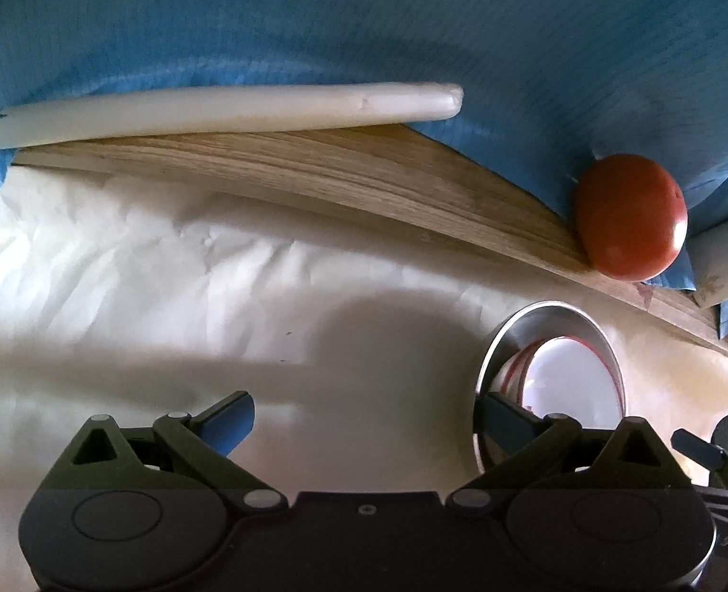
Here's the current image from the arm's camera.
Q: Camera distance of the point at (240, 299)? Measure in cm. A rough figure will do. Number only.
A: 18
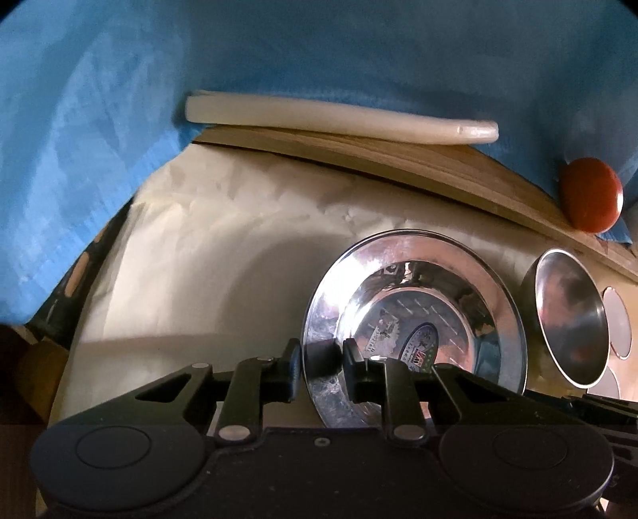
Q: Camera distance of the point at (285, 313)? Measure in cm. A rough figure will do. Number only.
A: 18
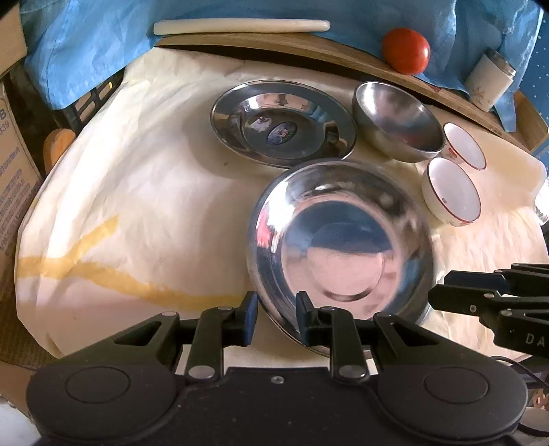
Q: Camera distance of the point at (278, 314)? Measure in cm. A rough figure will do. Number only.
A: 15
